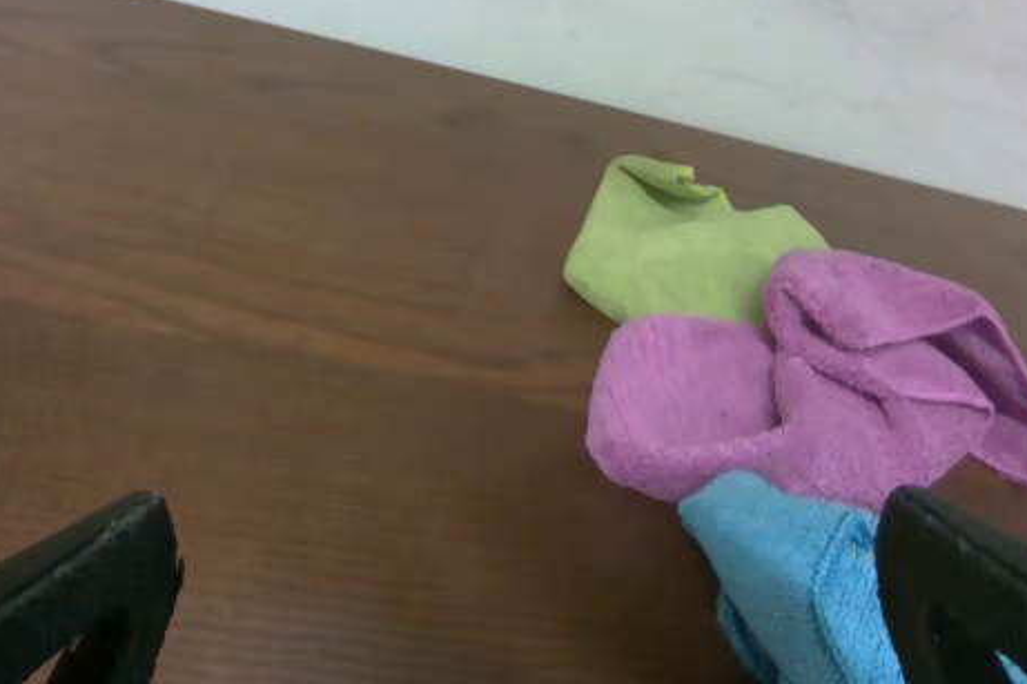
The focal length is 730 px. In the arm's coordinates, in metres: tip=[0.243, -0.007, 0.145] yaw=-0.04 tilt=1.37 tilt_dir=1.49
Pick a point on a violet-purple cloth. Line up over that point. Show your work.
Violet-purple cloth: pixel (889, 386)
Spot straight below the gripper: below the picture
Error right in the picture ≈ 0.201 m
Error up in the picture ≈ 0.183 m
Picture right, in the arm's axes = (cos(yaw), sin(yaw)) = (cos(-0.04), sin(-0.04)) = (0.999, -0.040)
Picture up, in the arm's axes = (-sin(yaw), cos(yaw)) = (0.040, 0.999)
Move = error right · picture right + error up · picture up = 0.201 · (0.999, -0.040) + 0.183 · (0.040, 0.999) = (0.208, 0.175) m
Goal = tip + move = (0.243, -0.007) + (0.208, 0.175) = (0.451, 0.168) m
Distance to move = √(0.208² + 0.175²) = 0.272 m
Already lined up (within 0.02 m)? 0.272 ≥ 0.02, so no
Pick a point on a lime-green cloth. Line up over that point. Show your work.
Lime-green cloth: pixel (678, 252)
Spot straight below the gripper: below the picture
Error right in the picture ≈ 0.117 m
Error up in the picture ≈ 0.276 m
Picture right, in the arm's axes = (cos(yaw), sin(yaw)) = (cos(-0.04), sin(-0.04)) = (0.999, -0.040)
Picture up, in the arm's axes = (-sin(yaw), cos(yaw)) = (0.040, 0.999)
Move = error right · picture right + error up · picture up = 0.117 · (0.999, -0.040) + 0.276 · (0.040, 0.999) = (0.128, 0.271) m
Goal = tip + move = (0.243, -0.007) + (0.128, 0.271) = (0.371, 0.264) m
Distance to move = √(0.128² + 0.271²) = 0.300 m
Already lined up (within 0.02 m)? 0.300 ≥ 0.02, so no
